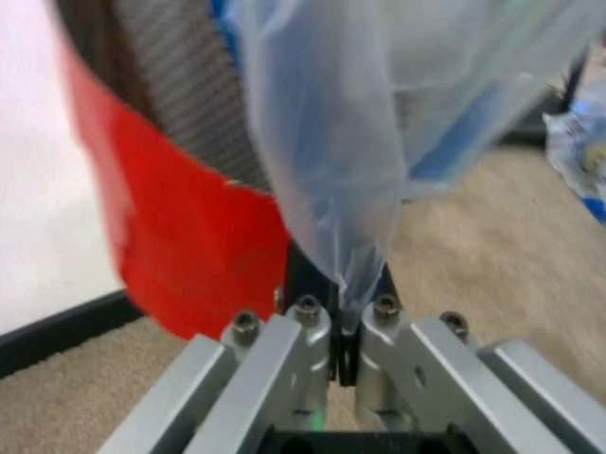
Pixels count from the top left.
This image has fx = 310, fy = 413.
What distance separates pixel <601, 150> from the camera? 34.9in
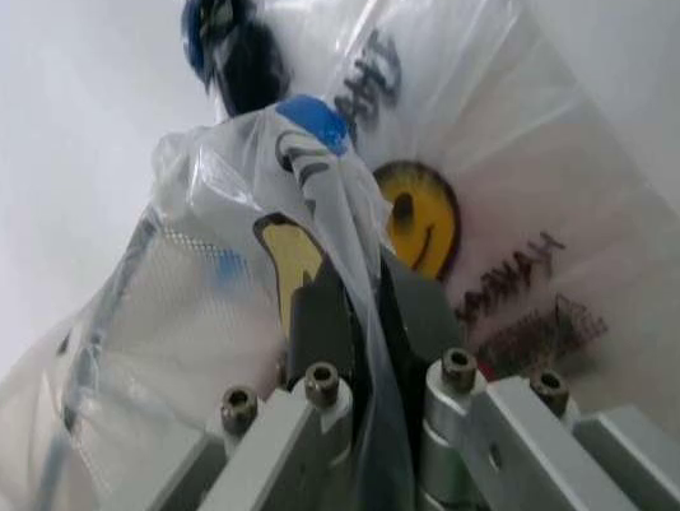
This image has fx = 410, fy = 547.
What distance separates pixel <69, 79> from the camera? 15.1in
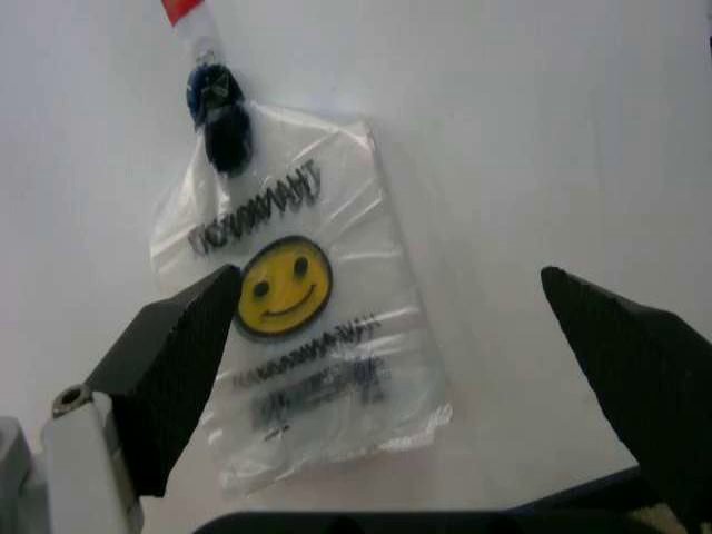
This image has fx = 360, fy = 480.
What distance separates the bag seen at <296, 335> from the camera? 18.2in
